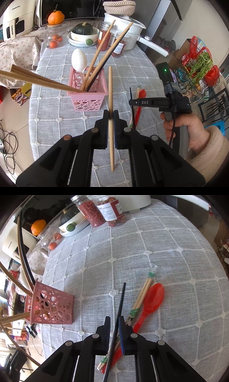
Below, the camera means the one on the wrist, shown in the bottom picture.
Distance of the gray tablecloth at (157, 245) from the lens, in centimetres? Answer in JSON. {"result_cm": 14.0}
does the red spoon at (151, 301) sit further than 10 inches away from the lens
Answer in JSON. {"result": false}
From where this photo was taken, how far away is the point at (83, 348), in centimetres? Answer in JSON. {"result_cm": 5.9}
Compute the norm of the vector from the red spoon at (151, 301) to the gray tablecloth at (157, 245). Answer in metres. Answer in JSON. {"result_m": 0.115}
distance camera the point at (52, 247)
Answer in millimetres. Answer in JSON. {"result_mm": 293}
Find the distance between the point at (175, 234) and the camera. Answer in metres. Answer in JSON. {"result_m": 0.128}
